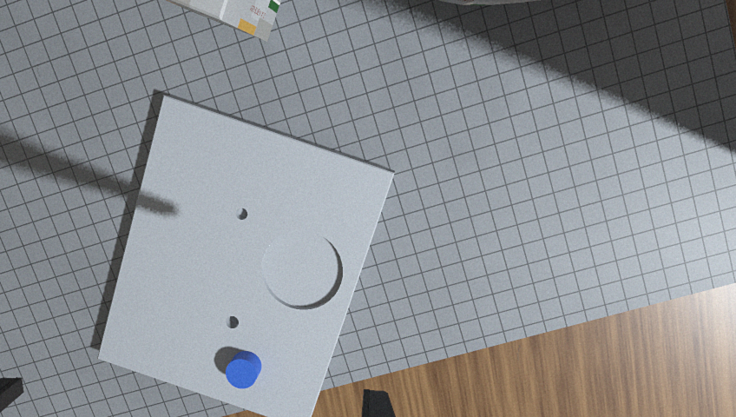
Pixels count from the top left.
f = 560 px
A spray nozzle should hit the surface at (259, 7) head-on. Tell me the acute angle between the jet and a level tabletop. 0 deg
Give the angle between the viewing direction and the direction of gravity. 11 deg
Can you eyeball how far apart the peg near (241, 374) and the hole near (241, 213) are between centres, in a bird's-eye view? 3 inches
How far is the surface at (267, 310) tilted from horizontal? 0 deg
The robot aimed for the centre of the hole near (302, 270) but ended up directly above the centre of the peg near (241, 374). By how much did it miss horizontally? 2 inches
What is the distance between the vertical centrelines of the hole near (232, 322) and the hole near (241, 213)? 2 inches
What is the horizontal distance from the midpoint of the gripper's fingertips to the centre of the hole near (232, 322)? 1 inch
